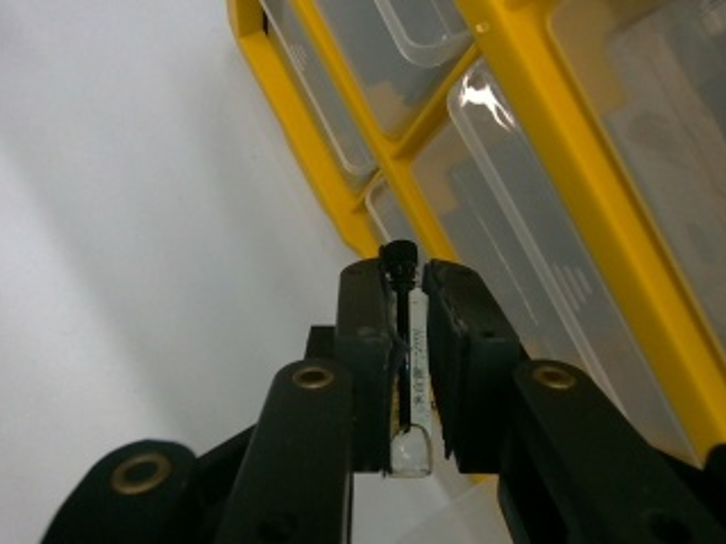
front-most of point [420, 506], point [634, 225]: point [634, 225]
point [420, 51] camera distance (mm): 125
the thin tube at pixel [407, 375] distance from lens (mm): 87
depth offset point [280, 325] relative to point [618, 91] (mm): 195
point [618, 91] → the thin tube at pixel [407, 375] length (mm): 74
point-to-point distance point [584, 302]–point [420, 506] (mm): 228
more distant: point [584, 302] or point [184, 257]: point [184, 257]
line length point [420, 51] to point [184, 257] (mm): 211
